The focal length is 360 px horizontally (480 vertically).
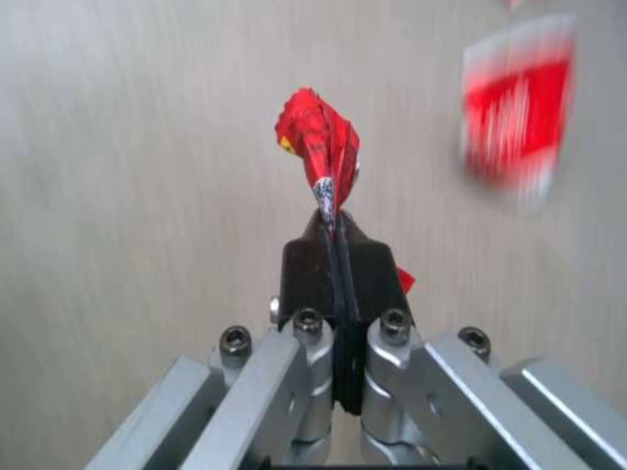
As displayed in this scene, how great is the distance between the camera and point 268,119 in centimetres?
30.2

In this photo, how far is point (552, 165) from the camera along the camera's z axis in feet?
1.082

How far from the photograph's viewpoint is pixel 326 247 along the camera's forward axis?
12.1cm

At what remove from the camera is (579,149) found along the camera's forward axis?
35.4 cm

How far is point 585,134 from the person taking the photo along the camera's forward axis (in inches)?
14.60

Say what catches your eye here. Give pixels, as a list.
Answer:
- small crumpled red wrapper [317, 144]

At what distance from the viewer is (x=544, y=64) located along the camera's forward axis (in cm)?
30.3

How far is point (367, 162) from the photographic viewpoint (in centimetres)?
29.5
